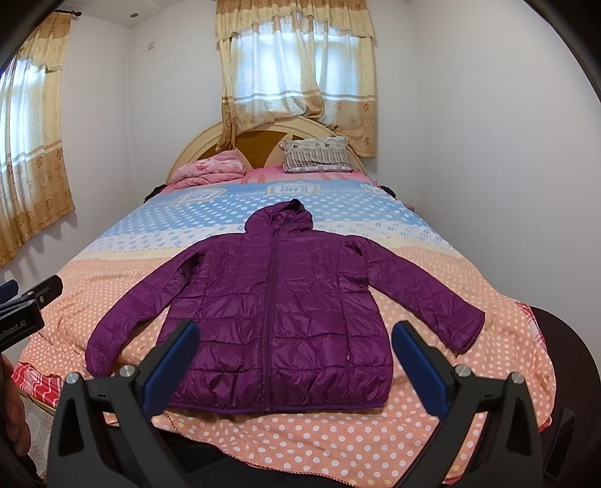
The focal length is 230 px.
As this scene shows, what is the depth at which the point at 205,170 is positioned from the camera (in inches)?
62.11

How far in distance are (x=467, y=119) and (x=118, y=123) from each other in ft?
10.191

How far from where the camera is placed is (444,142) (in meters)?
1.410

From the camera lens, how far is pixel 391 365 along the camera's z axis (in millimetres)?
319

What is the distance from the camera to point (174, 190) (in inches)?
59.95

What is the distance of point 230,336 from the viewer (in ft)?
1.252

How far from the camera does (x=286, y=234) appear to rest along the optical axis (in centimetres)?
71.5

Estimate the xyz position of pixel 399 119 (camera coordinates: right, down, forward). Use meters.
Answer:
(0.998, -1.304, 1.741)

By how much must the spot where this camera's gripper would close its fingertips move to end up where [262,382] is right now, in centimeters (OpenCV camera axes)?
(-4.9, 15.6, 18.4)

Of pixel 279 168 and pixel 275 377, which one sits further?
pixel 279 168

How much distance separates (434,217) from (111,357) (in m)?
2.307

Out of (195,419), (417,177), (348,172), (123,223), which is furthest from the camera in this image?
(417,177)

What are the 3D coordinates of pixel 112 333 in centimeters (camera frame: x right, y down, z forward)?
(-40.3, 17.0, 37.2)

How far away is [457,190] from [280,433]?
6.125 feet

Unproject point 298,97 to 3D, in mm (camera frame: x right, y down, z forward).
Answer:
(36, -1377, 1648)

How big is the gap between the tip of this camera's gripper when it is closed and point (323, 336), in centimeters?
26.7

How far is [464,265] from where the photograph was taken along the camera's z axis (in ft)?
1.924

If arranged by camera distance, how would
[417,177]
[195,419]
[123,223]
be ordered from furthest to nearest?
[417,177] > [123,223] > [195,419]

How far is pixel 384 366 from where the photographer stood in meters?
0.317

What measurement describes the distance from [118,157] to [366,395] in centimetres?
270.5

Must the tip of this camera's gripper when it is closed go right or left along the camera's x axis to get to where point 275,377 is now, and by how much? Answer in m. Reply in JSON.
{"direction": "left", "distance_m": 0.030}

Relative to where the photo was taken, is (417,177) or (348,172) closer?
(348,172)

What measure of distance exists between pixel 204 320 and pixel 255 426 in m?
0.222

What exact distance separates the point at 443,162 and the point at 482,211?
2.017 ft

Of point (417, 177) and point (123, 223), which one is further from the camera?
point (417, 177)

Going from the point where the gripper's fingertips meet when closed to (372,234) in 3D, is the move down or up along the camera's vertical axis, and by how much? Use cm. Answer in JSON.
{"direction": "up", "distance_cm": 11.0}

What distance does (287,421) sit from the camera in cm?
28.1
